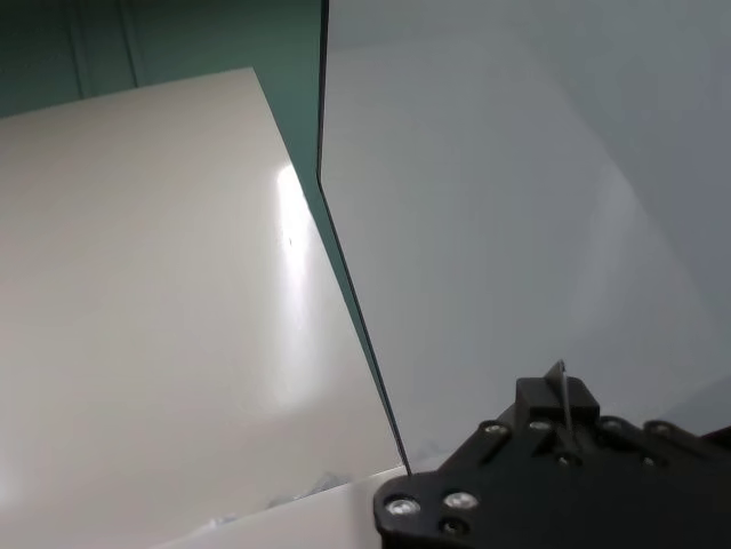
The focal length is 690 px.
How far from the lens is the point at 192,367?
4.054ft

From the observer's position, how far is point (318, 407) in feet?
3.95

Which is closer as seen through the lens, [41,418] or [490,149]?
[490,149]

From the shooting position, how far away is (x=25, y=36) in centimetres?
177.4

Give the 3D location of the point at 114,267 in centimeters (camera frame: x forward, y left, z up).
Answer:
(136.0, 51.1, 3.3)

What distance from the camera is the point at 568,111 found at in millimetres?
273

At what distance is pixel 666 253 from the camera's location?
0.769 feet

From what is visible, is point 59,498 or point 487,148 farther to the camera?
point 59,498

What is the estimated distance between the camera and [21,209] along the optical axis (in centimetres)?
143.3

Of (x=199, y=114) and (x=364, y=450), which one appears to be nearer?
(x=364, y=450)

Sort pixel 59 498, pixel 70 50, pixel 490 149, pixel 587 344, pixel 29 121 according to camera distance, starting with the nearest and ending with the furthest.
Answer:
pixel 587 344 → pixel 490 149 → pixel 59 498 → pixel 29 121 → pixel 70 50

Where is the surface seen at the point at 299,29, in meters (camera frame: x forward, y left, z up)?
(1.911, 0.209, 0.698)

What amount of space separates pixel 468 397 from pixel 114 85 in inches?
61.67

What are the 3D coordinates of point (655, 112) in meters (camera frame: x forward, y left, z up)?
(0.223, -0.089, 0.055)

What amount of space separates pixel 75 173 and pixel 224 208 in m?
0.34

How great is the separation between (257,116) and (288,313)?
1.906 feet

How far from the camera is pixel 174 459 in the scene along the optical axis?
112.8cm

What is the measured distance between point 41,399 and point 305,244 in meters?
0.56

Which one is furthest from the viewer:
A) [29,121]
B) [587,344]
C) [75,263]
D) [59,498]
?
[29,121]

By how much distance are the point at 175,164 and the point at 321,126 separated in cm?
85.1

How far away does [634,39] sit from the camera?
0.23 meters

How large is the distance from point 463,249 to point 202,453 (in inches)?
33.21

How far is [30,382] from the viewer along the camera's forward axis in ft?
3.93
